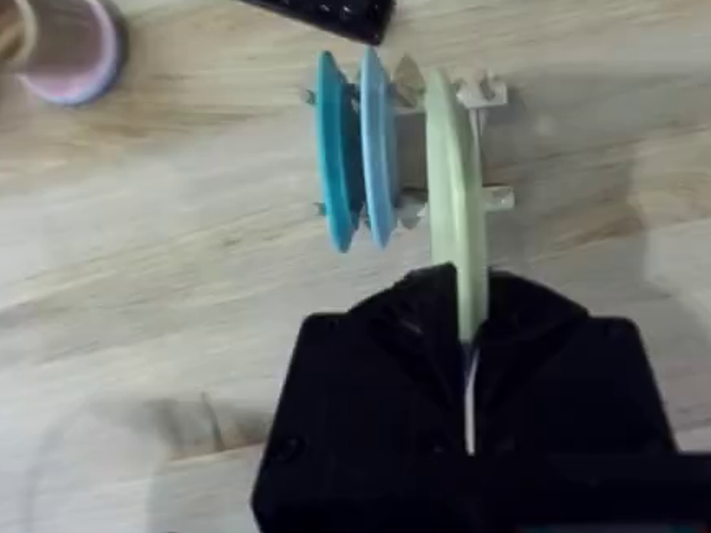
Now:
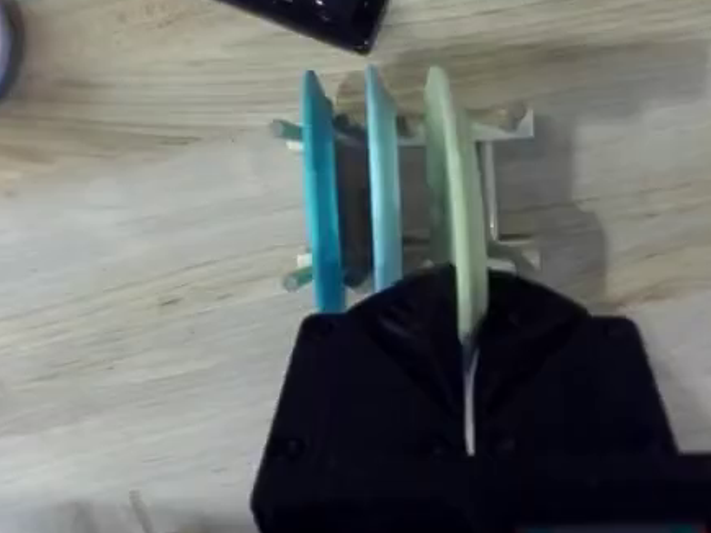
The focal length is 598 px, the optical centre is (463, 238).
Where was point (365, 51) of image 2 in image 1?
[377, 43]
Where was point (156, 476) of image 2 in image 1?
[220, 380]
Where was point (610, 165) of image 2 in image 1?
[573, 126]
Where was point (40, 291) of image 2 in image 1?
[136, 235]
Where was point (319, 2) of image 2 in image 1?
[341, 6]
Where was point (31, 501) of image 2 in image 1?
[128, 399]
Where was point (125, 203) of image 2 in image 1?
[199, 166]
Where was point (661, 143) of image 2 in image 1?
[615, 106]
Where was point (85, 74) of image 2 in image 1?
[171, 69]
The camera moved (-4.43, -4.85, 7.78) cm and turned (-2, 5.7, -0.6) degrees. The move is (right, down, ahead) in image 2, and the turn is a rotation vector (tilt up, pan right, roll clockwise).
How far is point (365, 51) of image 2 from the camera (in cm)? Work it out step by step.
Same point in image 1: (377, 43)
Lens distortion: small
Corrected for the turn = (377, 43) rotated by (2, -5.7, 0.6) degrees = (316, 14)
Parallax in x = 316 − 365 = -49 px
Pixels from centre = 316 − 463 = -147 px
Depth = (focal length × move right − pixels from centre × move ahead) / parallax = (598 × (-4.43) − (-147) × 7.78) / (-49) = (-2649.14 − (-1143.66)) / (-49) = -1505.48 / (-49) = 30.7 cm
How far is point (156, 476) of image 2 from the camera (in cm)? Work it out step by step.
Same point in image 1: (220, 380)
Lens distortion: small
Corrected for the turn = (220, 380) rotated by (2, -5.7, 0.6) degrees = (148, 361)
Parallax in y = 361 − 476 = -115 px
Pixels from centre = 361 − 238 = 123 px
Depth = (focal length × move down − pixels from centre × move ahead) / parallax = (598 × (-4.85) − 123 × 7.78) / (-115) = (-2900.3 − 956.94) / (-115) = -3857.24 / (-115) = 33.5 cm
